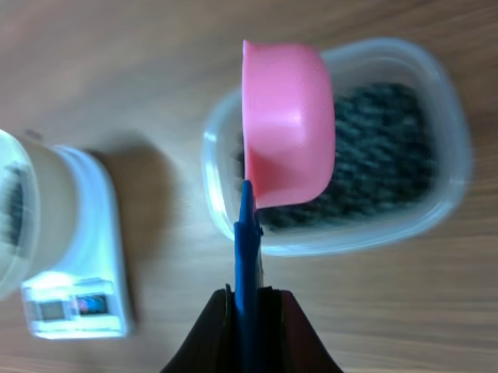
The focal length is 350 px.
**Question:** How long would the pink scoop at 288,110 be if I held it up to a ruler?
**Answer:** Roughly 6.5 centimeters.

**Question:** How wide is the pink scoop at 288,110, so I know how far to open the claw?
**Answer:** Roughly 3.5 centimeters.

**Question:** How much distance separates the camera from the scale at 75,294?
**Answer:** Roughly 38.9 centimeters.

